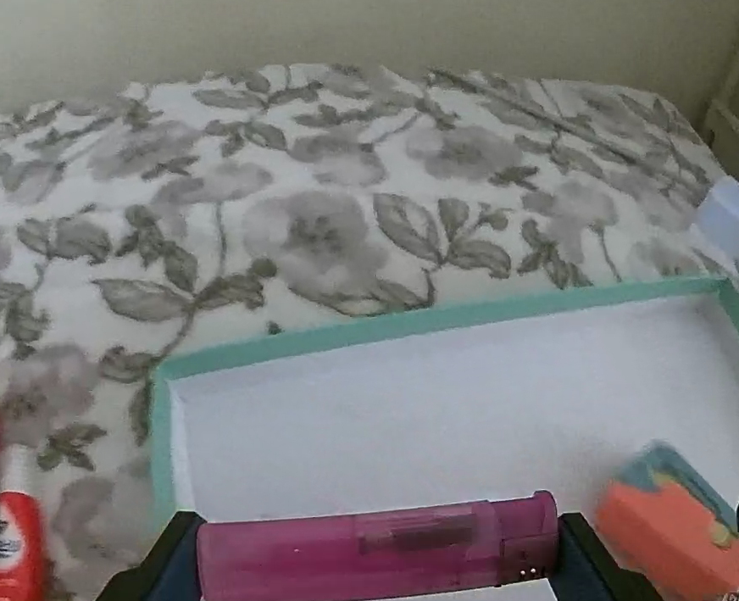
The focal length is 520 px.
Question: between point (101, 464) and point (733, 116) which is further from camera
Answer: point (733, 116)

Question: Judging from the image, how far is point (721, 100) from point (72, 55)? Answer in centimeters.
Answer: 63.8 cm

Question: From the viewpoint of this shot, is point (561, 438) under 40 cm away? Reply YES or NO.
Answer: YES

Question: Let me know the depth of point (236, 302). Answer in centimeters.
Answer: 23.9 cm

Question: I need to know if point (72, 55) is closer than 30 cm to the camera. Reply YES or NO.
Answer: NO

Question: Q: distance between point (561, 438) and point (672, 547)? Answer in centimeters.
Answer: 6.7 cm

